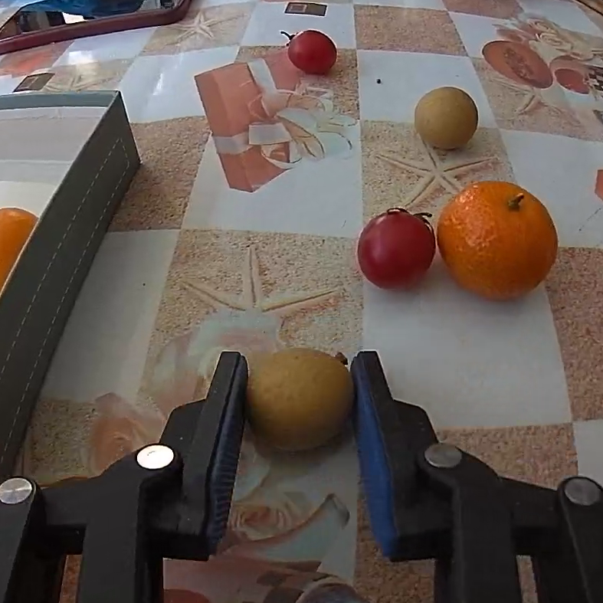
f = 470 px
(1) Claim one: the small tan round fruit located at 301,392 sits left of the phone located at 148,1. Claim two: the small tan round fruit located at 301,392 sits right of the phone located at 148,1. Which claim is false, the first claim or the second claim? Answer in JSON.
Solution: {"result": "the first claim"}
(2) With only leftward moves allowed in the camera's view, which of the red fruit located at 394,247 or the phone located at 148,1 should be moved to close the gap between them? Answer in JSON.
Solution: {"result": "the red fruit"}
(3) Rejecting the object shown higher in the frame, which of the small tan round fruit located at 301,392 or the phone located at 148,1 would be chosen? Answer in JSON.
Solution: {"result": "the small tan round fruit"}
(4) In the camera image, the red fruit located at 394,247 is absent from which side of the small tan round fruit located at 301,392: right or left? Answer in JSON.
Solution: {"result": "left"}
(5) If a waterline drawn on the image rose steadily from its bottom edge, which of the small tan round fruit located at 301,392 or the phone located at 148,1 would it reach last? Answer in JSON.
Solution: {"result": "the phone"}
